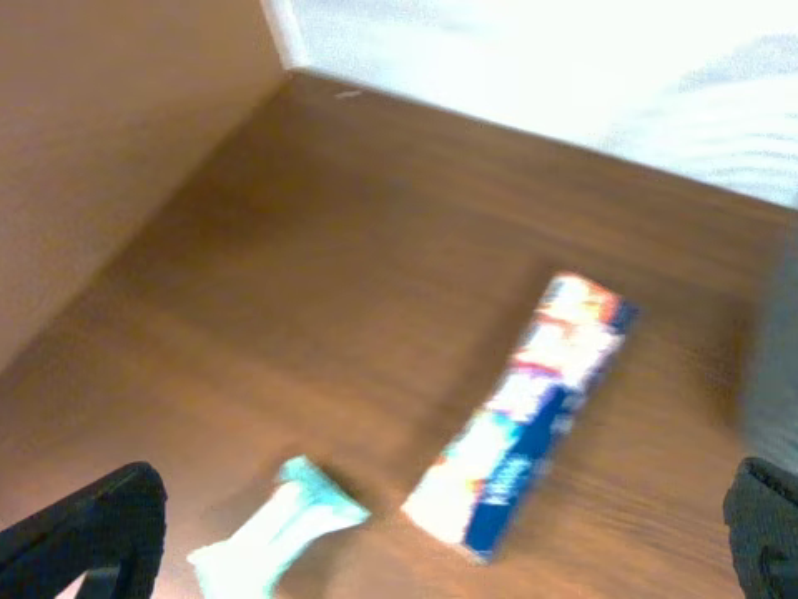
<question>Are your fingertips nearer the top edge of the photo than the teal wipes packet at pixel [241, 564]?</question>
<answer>Yes</answer>
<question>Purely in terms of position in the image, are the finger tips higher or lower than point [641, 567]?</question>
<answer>Higher</answer>
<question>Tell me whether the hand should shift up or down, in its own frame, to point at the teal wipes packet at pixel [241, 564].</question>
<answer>Down</answer>
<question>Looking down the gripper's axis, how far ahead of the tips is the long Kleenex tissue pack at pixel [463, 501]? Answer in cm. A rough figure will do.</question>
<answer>24 cm</answer>
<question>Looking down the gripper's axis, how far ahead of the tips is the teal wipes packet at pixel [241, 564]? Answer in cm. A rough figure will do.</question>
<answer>21 cm</answer>
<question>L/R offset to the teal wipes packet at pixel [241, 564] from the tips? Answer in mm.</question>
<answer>Left 175 mm</answer>
